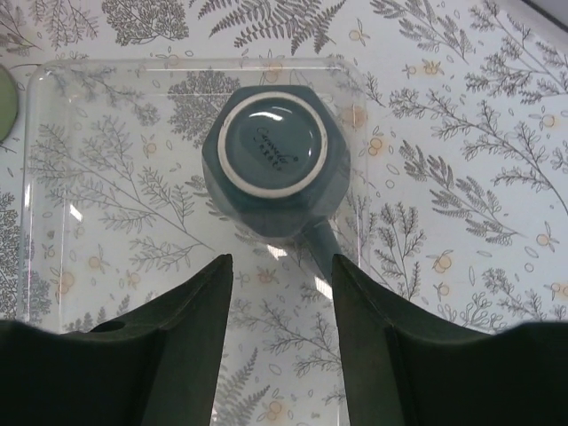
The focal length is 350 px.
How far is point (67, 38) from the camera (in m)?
0.28
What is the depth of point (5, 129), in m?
0.27
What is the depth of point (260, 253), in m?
0.26
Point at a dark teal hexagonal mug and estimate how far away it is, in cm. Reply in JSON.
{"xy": [277, 160], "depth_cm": 14.8}
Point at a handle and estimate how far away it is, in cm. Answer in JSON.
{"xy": [320, 237], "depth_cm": 17.7}
